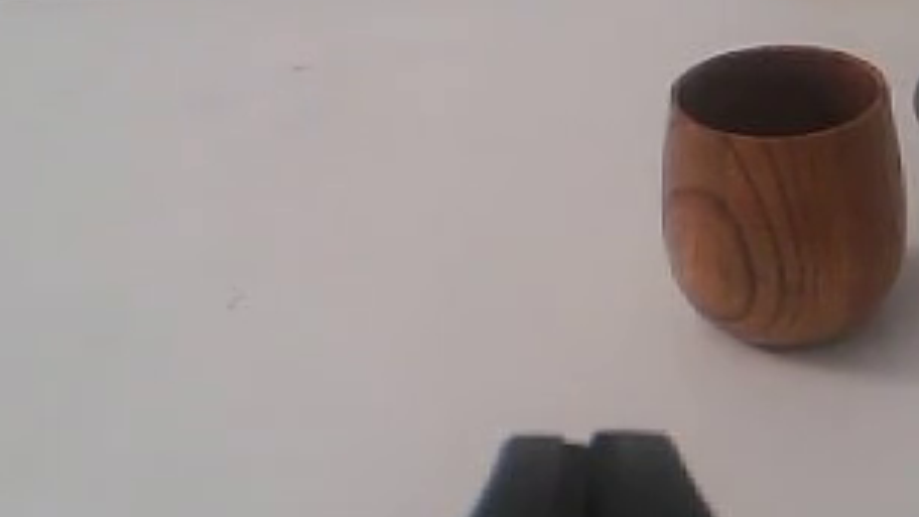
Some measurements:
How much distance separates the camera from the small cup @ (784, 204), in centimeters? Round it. 42
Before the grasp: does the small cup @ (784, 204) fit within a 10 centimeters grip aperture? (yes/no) yes
